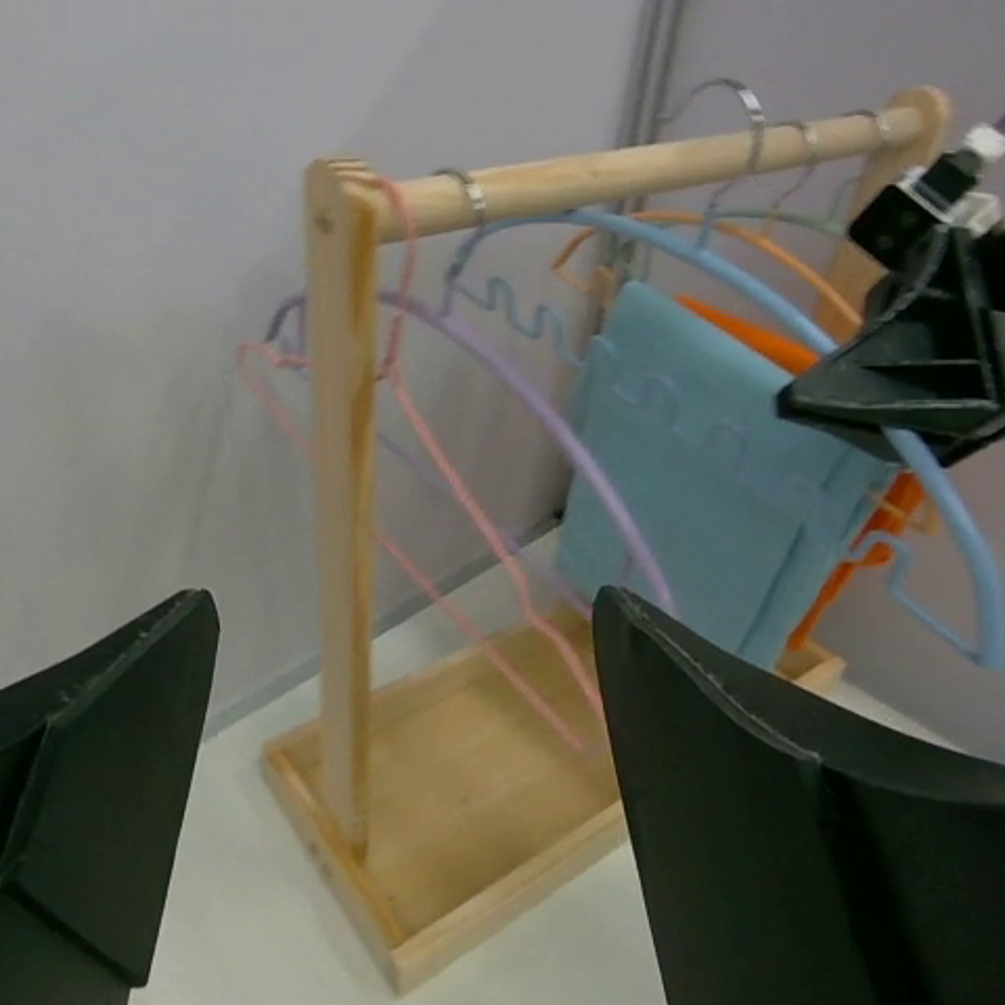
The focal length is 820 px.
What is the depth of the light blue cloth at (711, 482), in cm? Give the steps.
Physical size ≈ 27.2 cm
Edge pixels: (574, 393), (836, 563)
Apparent size = √((836 - 574)² + (563 - 393)²) = 312 px
Depth = focal length · physical size / apparent size = 820 · 27.2 / 312 = 71.5 cm
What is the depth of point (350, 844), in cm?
66.8
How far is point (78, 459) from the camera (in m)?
0.62
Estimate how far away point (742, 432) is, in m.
0.65
